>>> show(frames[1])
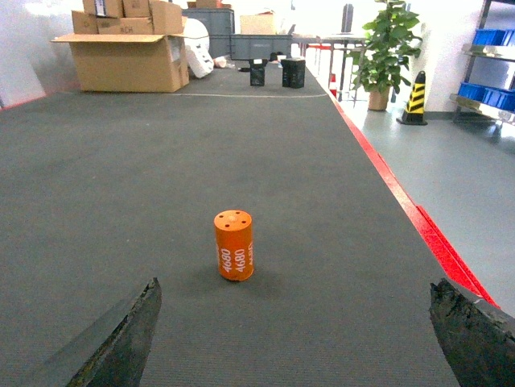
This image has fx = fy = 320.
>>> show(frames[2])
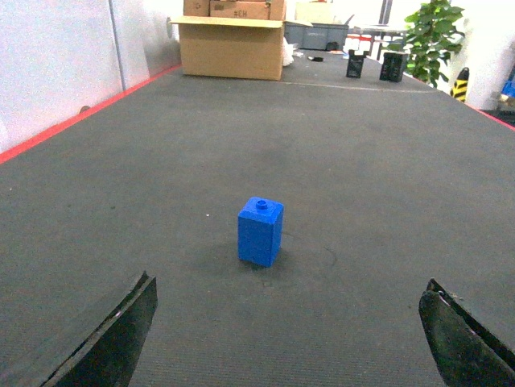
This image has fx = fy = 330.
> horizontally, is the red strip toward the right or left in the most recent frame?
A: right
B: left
B
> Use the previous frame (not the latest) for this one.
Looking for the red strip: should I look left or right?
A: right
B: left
A
